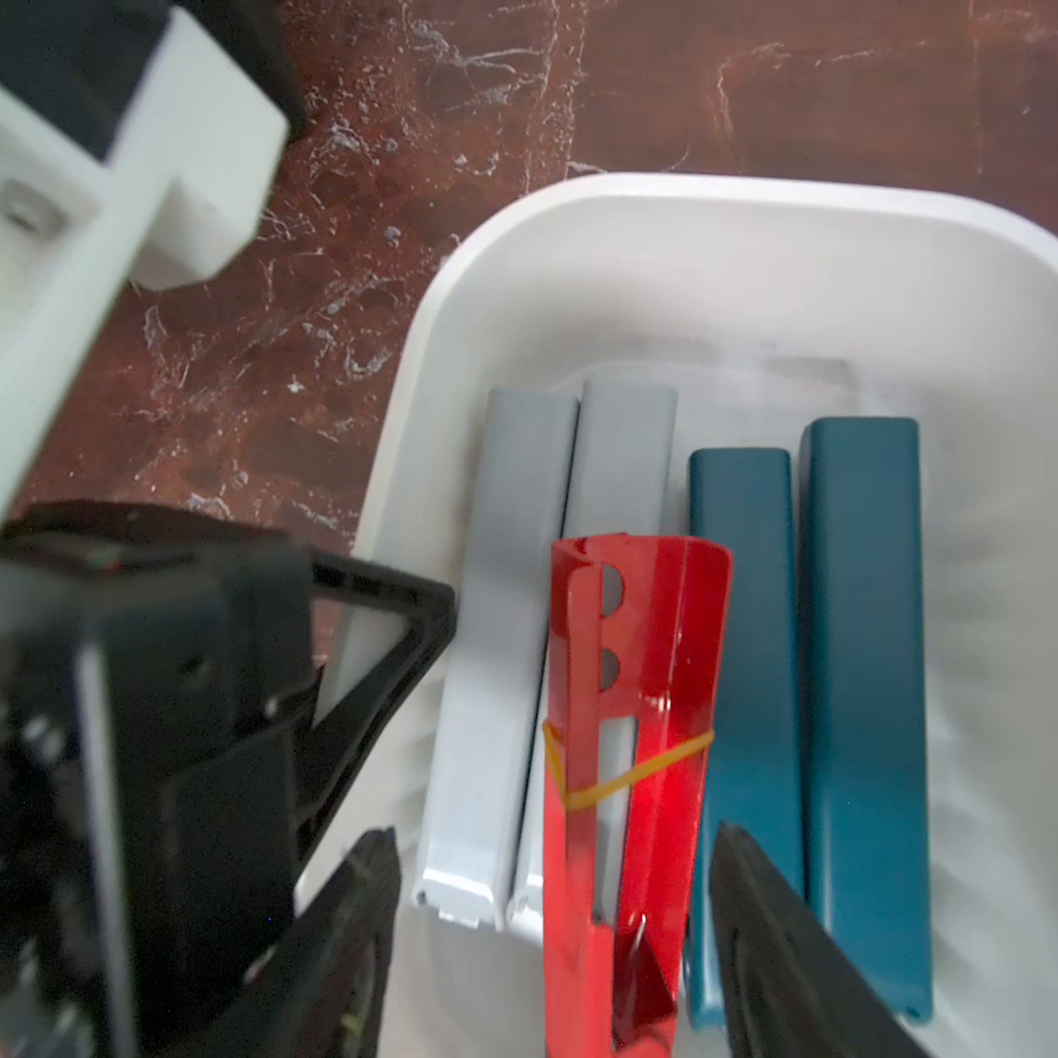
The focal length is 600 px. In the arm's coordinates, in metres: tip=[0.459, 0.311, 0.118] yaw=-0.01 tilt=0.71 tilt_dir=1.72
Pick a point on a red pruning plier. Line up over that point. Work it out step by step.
Red pruning plier: pixel (633, 640)
Spot straight below the gripper: (576, 811)
Offset right in the picture ≈ 0.013 m
Offset up in the picture ≈ 0.035 m
Picture right, in the arm's axes = (cos(yaw), sin(yaw)) = (cos(-0.01), sin(-0.01)) = (1.000, -0.010)
Picture up, in the arm's axes = (-sin(yaw), cos(yaw)) = (0.010, 1.000)
Move = offset right * picture right + offset up * picture up = 0.013 * (1.000, -0.010) + 0.035 * (0.010, 1.000) = (0.013, 0.035) m
Target = tip + move = (0.459, 0.311) + (0.013, 0.035) = (0.472, 0.346) m
Distance to move = sqrt(0.013^2 + 0.035^2) = 0.037 m
Lined up before moving (within 0.02 m)? 0.037 >= 0.02, so no
